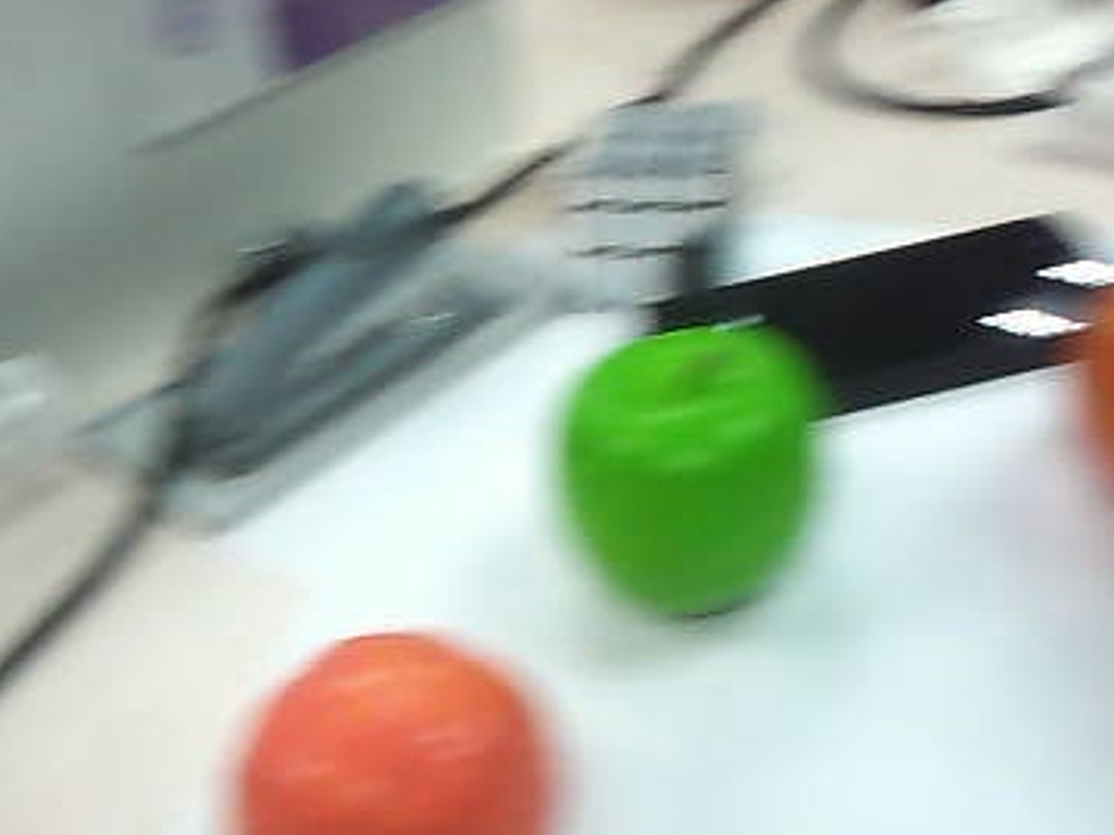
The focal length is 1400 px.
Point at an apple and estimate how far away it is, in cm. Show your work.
Location: (690, 467)
Edges: (693, 330), (693, 613)
Span in the image = 613 − 330 = 283 px
True span ≈ 8.0 cm
Distance = focal length × true span ÷ span in the image = 1400 × 8.0 ÷ 283 = 39.6 cm
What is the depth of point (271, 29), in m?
0.53
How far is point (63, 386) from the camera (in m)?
0.53
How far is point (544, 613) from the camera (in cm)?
42.6
